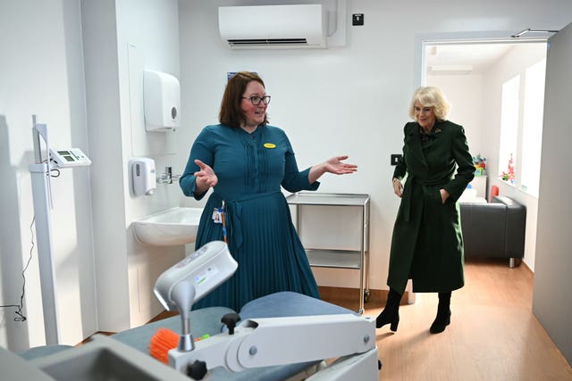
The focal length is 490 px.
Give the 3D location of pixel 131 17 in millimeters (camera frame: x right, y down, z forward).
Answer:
(-934, -1050, 2982)

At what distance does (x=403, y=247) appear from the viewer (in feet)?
10.0

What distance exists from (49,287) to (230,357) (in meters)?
1.56

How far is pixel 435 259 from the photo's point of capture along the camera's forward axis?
3037 millimetres

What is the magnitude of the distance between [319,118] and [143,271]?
5.50 feet

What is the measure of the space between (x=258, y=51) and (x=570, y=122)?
2135 mm

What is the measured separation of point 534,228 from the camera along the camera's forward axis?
4.39 m

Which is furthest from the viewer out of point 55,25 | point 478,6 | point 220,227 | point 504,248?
point 504,248

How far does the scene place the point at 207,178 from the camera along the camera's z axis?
1.83m

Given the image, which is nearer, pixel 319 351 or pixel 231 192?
pixel 319 351

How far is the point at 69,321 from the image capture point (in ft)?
9.12

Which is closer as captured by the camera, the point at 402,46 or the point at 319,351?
the point at 319,351

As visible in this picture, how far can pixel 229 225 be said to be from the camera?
2068 mm

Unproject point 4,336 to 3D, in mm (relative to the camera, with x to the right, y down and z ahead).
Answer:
(-1314, 685, 2303)

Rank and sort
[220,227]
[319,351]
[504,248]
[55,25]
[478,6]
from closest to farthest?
[319,351]
[220,227]
[55,25]
[478,6]
[504,248]

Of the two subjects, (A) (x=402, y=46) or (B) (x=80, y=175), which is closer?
(B) (x=80, y=175)

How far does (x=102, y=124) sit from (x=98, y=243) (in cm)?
72

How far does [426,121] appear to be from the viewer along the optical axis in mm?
2982

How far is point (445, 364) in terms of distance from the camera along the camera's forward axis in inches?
106

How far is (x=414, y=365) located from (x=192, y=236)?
1471 millimetres

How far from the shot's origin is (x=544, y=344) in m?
2.93

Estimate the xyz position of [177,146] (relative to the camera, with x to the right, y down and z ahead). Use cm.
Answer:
(-84, -34, 380)

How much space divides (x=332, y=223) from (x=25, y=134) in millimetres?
2233
